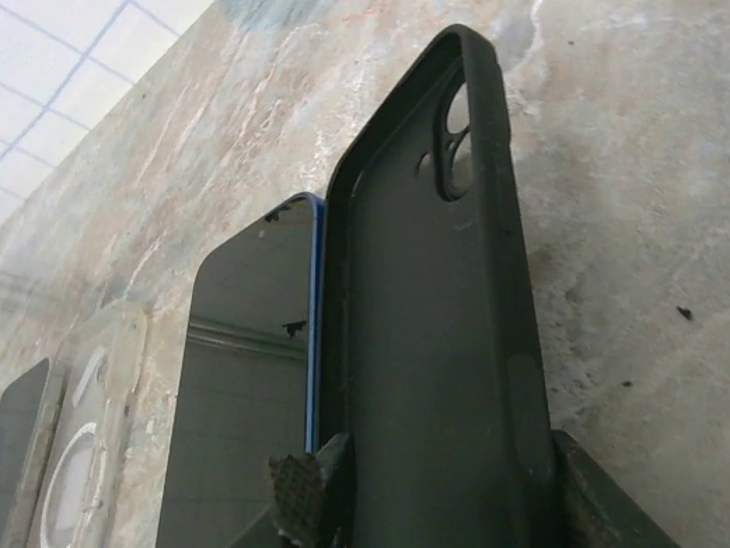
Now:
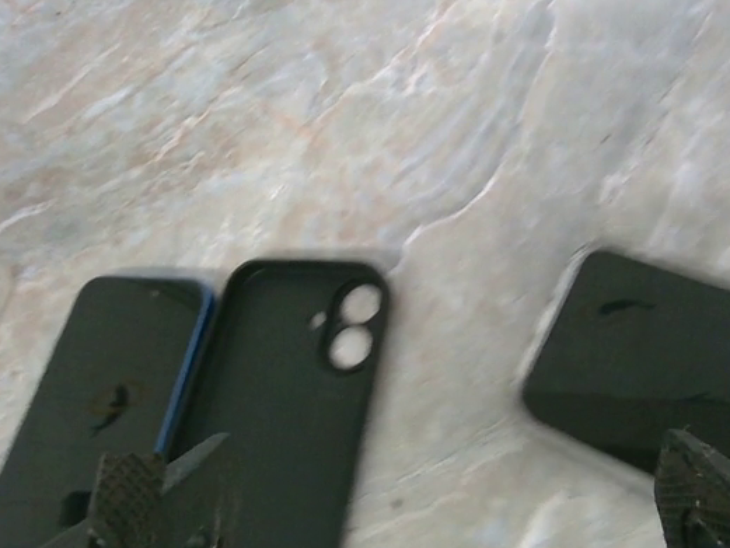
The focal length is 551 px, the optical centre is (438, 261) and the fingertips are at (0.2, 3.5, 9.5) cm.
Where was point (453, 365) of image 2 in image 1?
[678, 86]
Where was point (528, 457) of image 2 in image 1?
out of view
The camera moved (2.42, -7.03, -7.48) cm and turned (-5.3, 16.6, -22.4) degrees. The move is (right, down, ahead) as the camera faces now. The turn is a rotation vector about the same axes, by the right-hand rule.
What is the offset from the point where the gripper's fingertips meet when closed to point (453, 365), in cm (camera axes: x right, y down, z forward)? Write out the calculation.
Match in image 1: (678, 86)
Lens distortion: small
With the camera's turn undone = (678, 86) rotated by (5.3, -16.6, 22.4) degrees = (565, 118)
Disparity in y = 118 - 365 = -247 px
Pixels from centre = 118 - 261 = -143 px
Depth = (focal length * move down - pixels from centre * move ahead) / disparity = (551 * (-7.03) - (-143) * (-7.48)) / (-247) = (-3873.53 - 1069.64) / (-247) = -4943.17 / (-247) = 20.0 cm
Right of the camera = (x - centre x) * depth / focal length = (453 - 438) * 20.0 / 551 = 0.5 cm
Down from the camera = (y - centre y) * depth / focal length = (365 - 261) * 20.0 / 551 = 3.8 cm
Offset = (right, down, depth) - fingertips = (0.5, 3.8, 20.0) - (0.2, 3.5, 9.5) = (0.3, 0.3, 10.5) cm
If I closed now, would that point be between the fingertips? no
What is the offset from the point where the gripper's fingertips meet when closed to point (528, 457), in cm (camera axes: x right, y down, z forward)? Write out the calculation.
Match in image 1: out of view, so can't triangulate
Depth ~ 18.0 cm
Right of the camera = (x - centre x) * depth / focal length = (528 - 438) * 18.0 / 551 = 2.9 cm
Down from the camera = (y - centre y) * depth / focal length = (457 - 261) * 18.0 / 551 = 6.4 cm
Offset = (right, down, depth) - fingertips = (2.9, 6.4, 18.0) - (0.2, 3.5, 9.5) = (2.7, 2.9, 8.5) cm
If I closed now, would that point be between the fingertips? no
